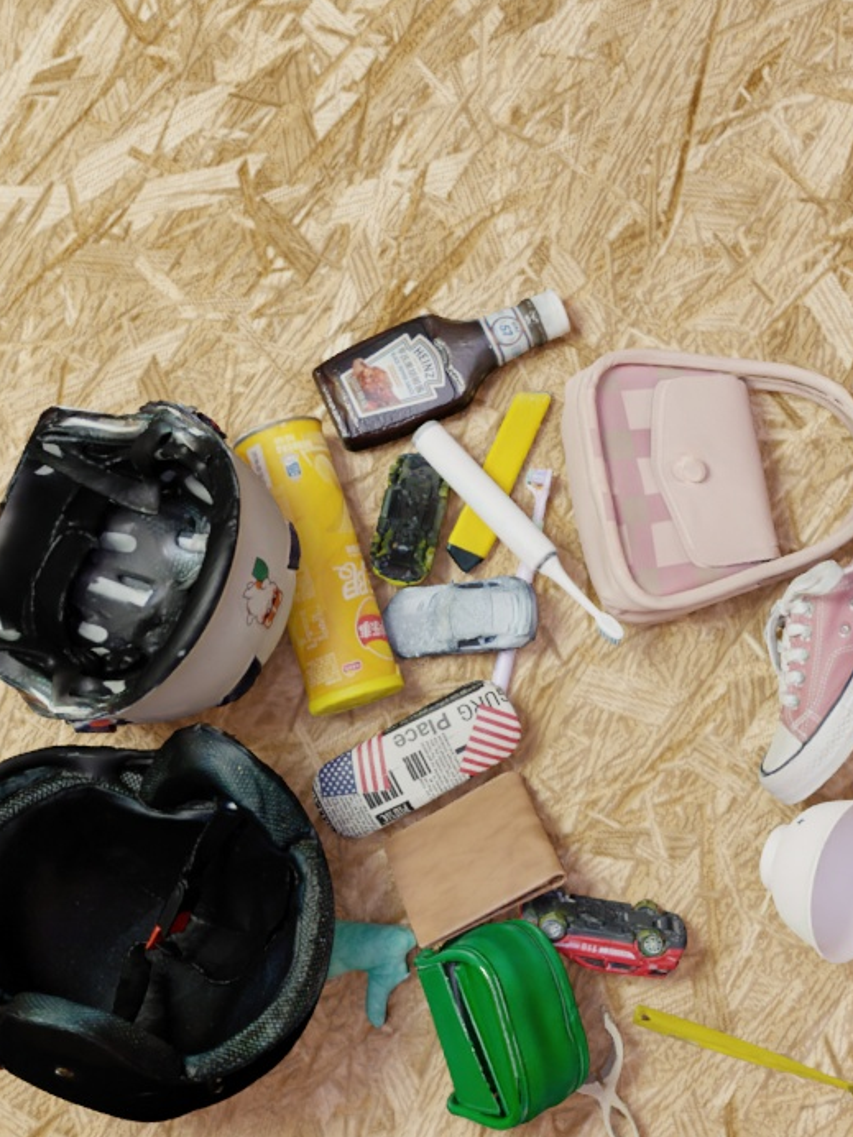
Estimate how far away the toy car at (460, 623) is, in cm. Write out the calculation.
Edges: (384, 623), (538, 610)
Real size ≈ 11.4 cm
Size in pixels = √((538 − 384)² + (623 − 610)²) = 155 px
Focal length ≈ 1510 px
Distance from the camera = focal length × real size ÷ size in pixels = 1510 × 11.4 ÷ 155 = 111.1 cm
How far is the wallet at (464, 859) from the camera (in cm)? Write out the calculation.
Edges: (396, 891), (543, 820)
Real size ≈ 11.7 cm
Size in pixels = √((543 − 396)² + (891 − 820)²) = 163 px
Distance from the camera = focal length × real size ÷ size in pixels = 1510 × 11.7 ÷ 163 = 108.4 cm
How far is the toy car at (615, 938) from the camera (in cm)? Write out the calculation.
Edges: (522, 917), (687, 938)
Real size ≈ 11.9 cm
Size in pixels = √((687 − 522)² + (938 − 917)²) = 166 px
Distance from the camera = focal length × real size ÷ size in pixels = 1510 × 11.9 ÷ 166 = 108.2 cm
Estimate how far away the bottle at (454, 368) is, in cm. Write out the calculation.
Edges: (328, 412), (565, 308)
Real size ≈ 19.6 cm
Size in pixels = √((565 − 328)² + (412 − 308)²) = 259 px
Distance from the camera = focal length × real size ÷ size in pixels = 1510 × 19.6 ÷ 259 = 114.3 cm
